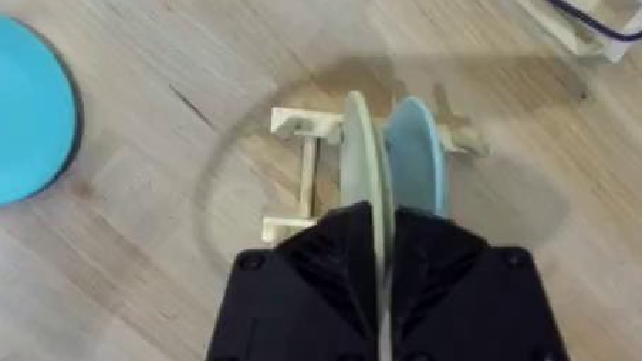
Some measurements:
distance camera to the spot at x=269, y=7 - 31.6 cm
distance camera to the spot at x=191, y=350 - 35.7 cm
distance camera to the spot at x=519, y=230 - 33.6 cm
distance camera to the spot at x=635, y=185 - 32.8 cm
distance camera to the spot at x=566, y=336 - 34.8 cm
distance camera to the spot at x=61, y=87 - 32.1 cm
